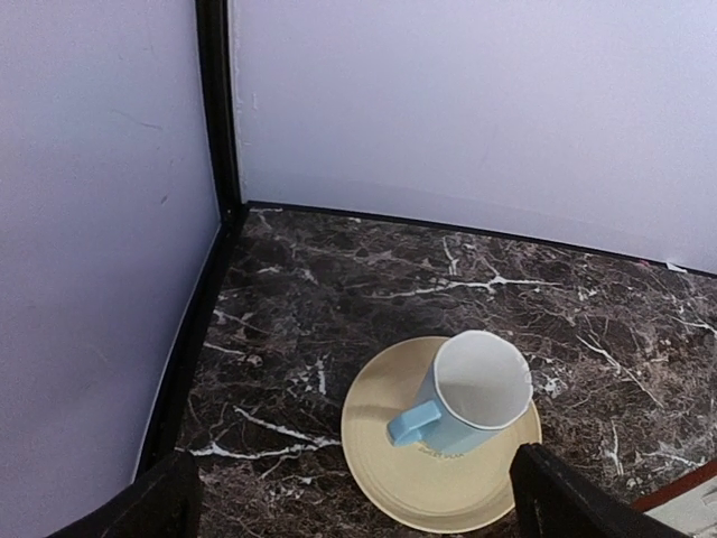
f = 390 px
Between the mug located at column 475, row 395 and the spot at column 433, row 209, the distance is 0.311 metres.
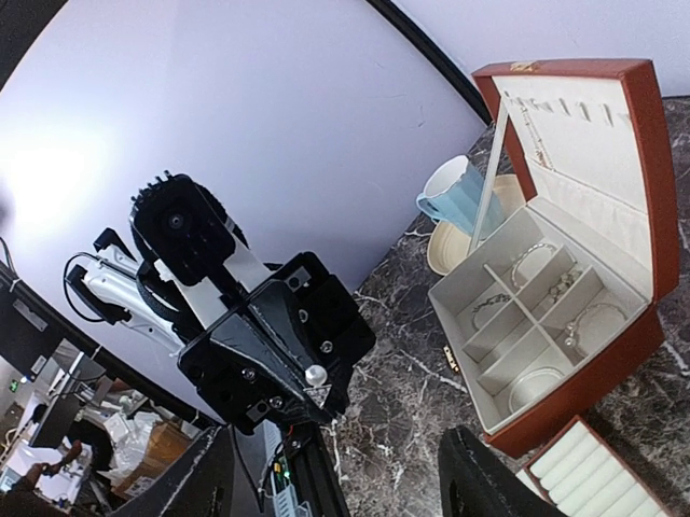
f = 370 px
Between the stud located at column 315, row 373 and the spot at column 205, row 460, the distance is 0.052 metres.
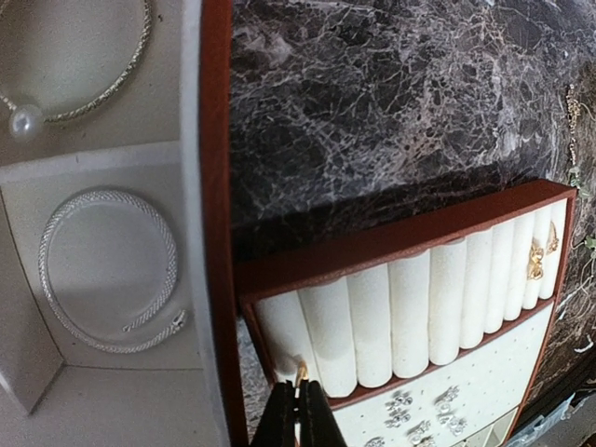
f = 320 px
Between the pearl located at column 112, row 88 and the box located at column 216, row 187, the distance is 0.067 metres.
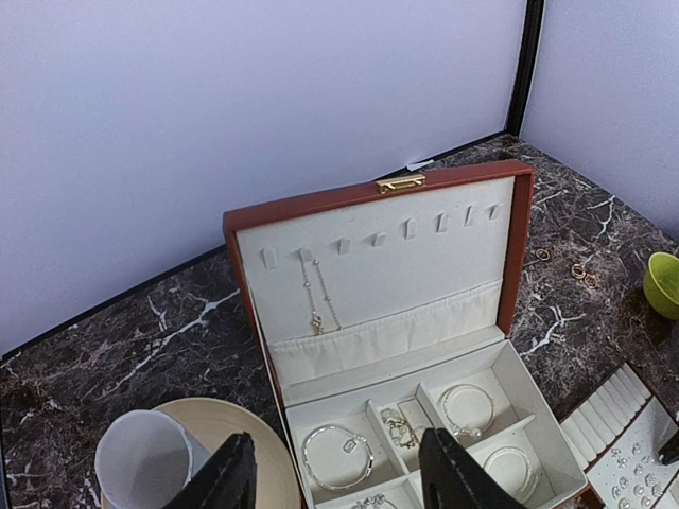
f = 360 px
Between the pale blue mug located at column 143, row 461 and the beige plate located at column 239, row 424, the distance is 0.103 metres.
